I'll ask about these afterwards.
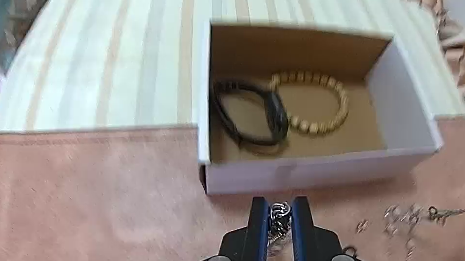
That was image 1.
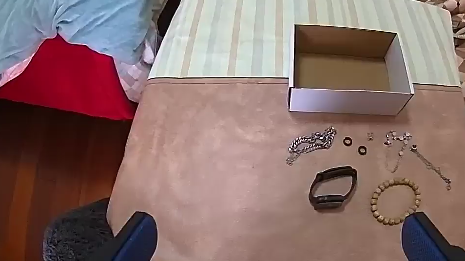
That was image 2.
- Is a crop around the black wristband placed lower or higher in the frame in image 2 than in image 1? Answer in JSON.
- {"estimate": "lower"}
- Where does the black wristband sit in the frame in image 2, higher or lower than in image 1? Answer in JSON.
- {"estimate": "lower"}
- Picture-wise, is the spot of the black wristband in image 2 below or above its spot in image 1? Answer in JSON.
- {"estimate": "below"}
